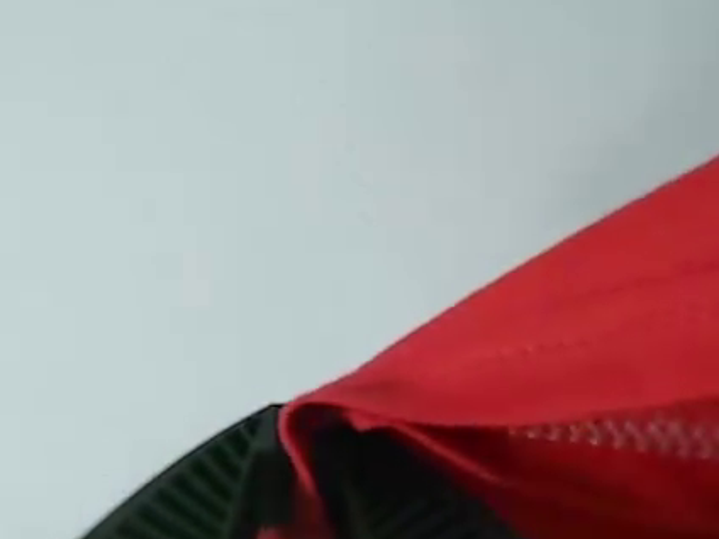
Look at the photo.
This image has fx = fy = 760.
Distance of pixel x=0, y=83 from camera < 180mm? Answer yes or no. no
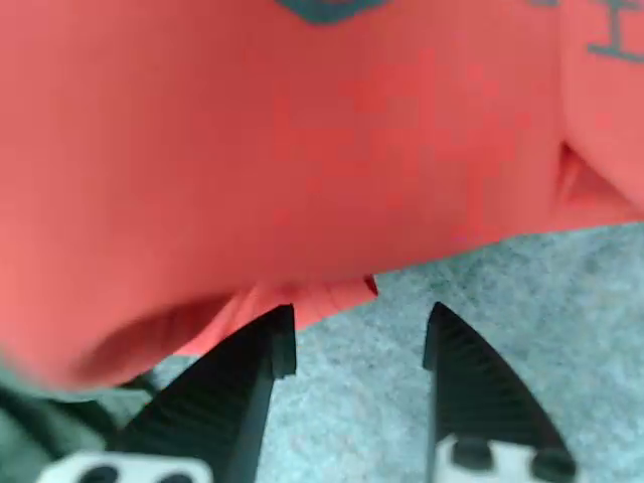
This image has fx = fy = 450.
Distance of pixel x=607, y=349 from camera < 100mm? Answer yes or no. no
